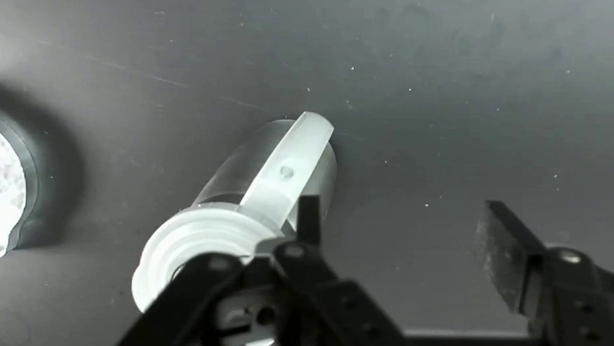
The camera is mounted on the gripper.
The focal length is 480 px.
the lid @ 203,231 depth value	238 millimetres
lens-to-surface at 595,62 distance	413 millimetres
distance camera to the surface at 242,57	451 millimetres
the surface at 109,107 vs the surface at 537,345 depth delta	388 millimetres
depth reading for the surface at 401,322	513 millimetres
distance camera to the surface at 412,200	471 millimetres
